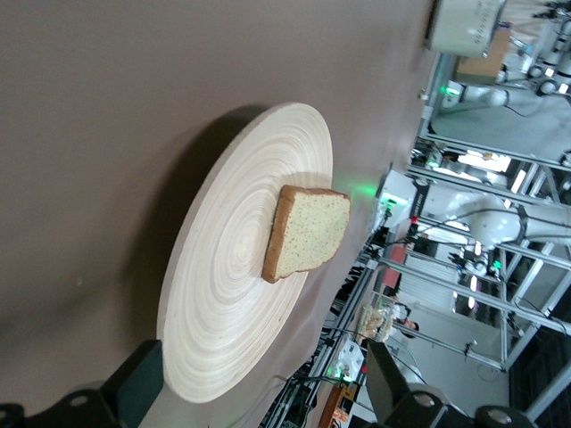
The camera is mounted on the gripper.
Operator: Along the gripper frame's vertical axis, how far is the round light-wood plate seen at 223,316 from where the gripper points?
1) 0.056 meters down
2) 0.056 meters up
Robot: 1
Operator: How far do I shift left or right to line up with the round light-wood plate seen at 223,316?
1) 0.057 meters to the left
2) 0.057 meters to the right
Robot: 1
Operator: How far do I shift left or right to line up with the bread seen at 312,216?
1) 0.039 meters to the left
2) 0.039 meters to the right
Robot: 2
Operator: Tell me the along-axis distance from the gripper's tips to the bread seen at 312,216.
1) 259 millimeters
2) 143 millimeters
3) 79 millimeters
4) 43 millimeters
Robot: 1
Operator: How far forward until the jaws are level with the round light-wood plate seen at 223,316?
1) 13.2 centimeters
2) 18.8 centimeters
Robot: 2
